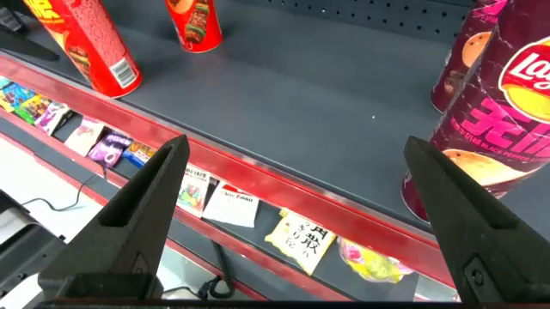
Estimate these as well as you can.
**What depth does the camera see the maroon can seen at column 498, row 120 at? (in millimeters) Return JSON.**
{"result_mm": 147}

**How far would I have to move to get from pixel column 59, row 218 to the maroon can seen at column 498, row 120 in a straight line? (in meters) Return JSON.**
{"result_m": 1.691}

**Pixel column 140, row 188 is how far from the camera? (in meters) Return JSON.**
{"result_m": 0.090}

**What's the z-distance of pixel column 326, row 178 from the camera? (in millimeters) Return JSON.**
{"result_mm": 279}

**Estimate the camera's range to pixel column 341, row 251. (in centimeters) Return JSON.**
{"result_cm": 61.8}

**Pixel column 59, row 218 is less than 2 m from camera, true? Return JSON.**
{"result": true}

